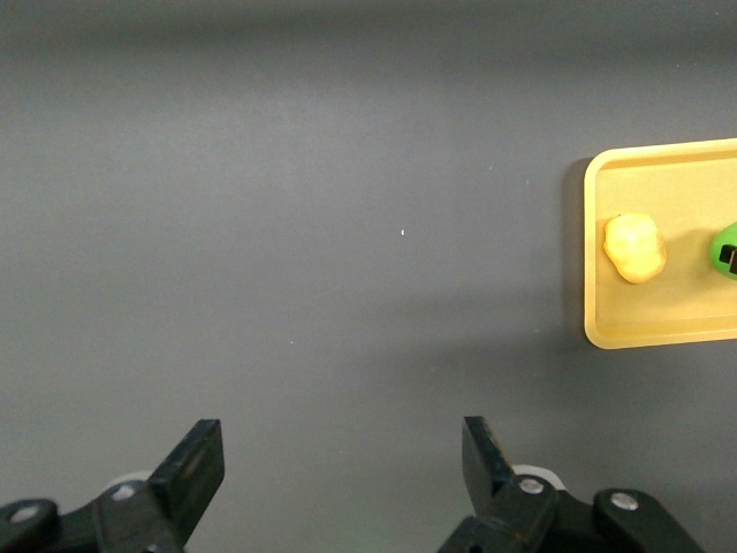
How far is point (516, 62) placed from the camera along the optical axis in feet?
1.857

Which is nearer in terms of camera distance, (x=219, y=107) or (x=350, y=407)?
(x=219, y=107)

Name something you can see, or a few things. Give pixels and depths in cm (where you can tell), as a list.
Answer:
- potato [633,247]: 54.6 cm
- tray [645,328]: 62.2 cm
- apple [724,244]

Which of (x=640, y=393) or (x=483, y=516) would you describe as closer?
(x=483, y=516)

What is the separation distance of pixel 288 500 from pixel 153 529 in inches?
26.20

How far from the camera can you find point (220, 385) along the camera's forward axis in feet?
2.123

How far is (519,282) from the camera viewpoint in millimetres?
619

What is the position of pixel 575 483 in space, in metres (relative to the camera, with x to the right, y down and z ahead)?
(0.310, 0.308, 0.675)

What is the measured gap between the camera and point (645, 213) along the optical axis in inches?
23.50

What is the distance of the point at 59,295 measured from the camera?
62.3 cm

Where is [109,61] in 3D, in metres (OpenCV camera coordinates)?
(-0.336, -0.282, 0.567)

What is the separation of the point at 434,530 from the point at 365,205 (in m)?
0.509

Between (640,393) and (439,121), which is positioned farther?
(640,393)

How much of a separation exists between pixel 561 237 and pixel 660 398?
28.7 cm

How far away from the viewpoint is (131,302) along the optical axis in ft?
2.050

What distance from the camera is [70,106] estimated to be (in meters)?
0.577

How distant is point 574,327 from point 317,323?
1.193 feet

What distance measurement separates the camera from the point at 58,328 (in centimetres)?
63.2
